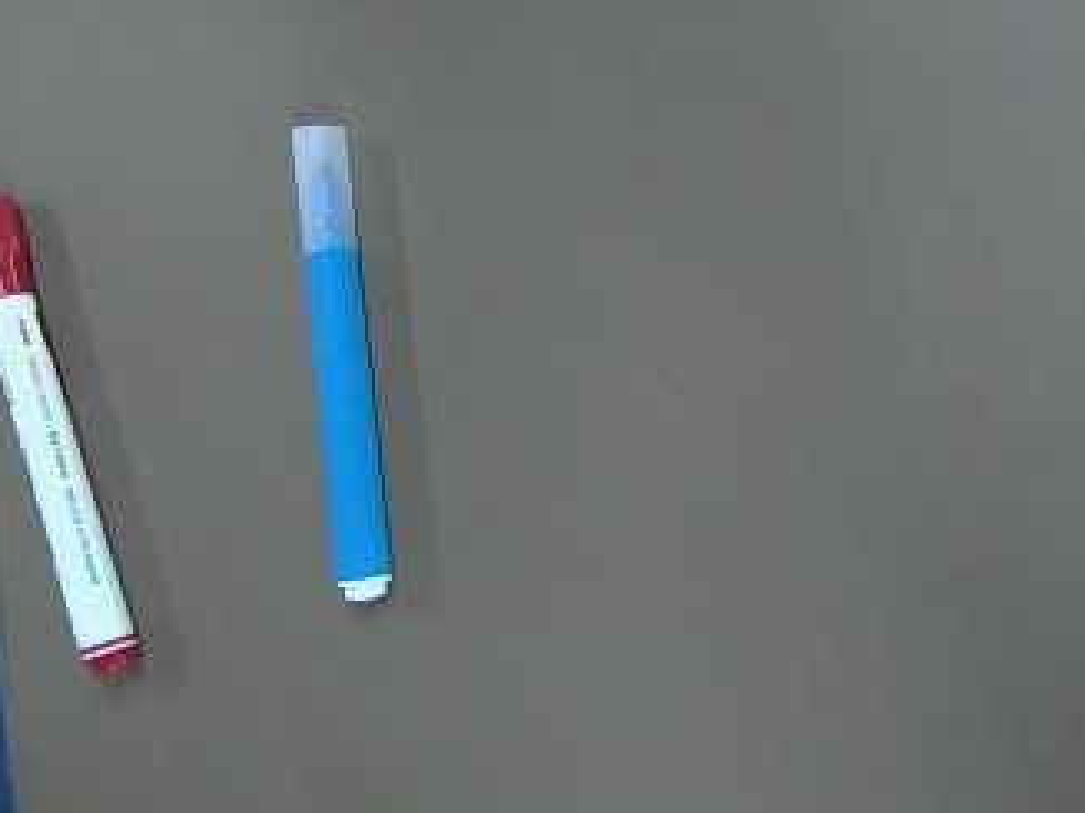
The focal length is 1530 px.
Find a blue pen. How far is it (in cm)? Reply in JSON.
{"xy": [363, 565], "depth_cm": 42.5}
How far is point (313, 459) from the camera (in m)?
0.441
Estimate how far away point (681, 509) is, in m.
0.419
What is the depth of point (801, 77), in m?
0.414
